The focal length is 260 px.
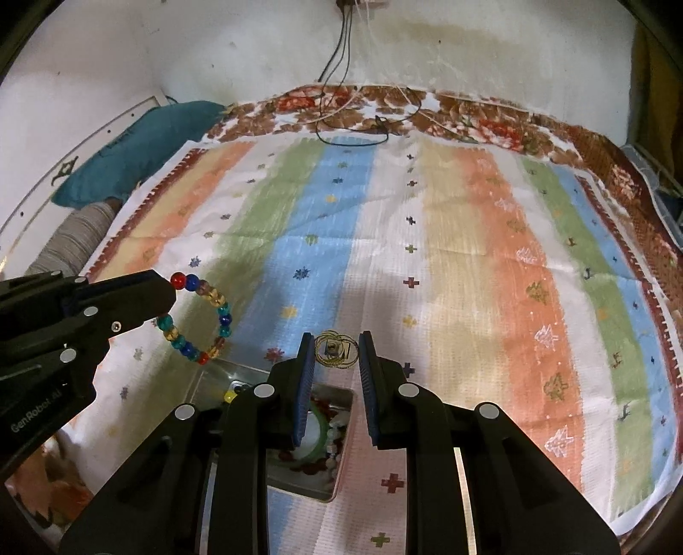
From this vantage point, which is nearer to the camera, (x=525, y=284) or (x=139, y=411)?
(x=139, y=411)

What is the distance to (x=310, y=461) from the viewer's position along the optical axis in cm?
19.7

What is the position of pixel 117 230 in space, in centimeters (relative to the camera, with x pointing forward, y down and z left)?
(47.7, -12.2, 56.5)

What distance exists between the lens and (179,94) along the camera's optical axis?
0.809 meters

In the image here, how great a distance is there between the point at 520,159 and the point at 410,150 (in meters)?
0.316

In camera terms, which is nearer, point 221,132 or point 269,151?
point 269,151

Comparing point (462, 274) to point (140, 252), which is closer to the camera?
point (462, 274)

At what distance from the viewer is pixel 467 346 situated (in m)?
0.258

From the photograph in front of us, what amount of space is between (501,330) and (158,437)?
0.324 m

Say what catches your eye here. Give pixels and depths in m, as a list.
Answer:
- teal pillow [136,141]: 0.570 m
- metal tray [238,371]: 0.221 m

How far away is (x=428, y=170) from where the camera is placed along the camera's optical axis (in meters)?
0.482

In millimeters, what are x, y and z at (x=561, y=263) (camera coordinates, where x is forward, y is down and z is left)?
(317, -25, -361)

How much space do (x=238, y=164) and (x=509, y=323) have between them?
2.123 ft

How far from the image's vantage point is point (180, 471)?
4.1cm

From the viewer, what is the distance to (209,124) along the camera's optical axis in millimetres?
754

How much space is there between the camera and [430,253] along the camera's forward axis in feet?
1.125

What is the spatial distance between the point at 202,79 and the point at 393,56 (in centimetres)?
78.5

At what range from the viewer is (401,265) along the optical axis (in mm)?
336
